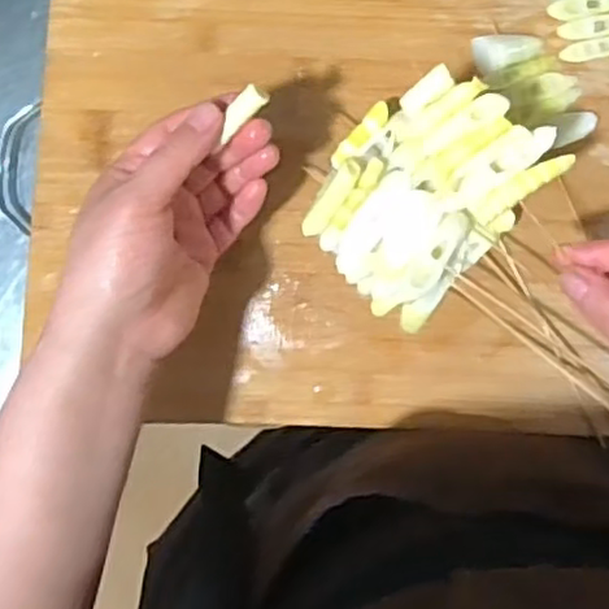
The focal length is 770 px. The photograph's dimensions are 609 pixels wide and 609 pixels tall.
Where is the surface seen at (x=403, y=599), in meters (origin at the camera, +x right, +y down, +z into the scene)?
(0.038, 0.106, 0.305)

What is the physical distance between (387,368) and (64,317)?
0.645 ft

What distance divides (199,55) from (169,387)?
7.96 inches

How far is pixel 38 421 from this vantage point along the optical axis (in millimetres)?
360

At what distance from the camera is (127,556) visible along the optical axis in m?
0.637

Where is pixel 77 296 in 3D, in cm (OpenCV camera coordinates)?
(-9.9, -0.6, 36.2)

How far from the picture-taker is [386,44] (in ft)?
1.508

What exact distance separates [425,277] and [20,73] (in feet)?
1.001

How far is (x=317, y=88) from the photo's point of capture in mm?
466

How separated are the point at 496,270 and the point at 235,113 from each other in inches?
7.40

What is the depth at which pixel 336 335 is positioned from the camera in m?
0.479

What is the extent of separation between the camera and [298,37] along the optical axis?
1.530 ft

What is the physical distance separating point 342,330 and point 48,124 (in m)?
0.224

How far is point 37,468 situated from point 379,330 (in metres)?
0.202

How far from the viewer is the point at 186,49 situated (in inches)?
18.69

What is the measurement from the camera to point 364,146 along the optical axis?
1.448 ft

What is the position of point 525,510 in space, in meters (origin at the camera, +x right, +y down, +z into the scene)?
(0.109, 0.098, 0.388)

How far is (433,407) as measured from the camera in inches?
18.97
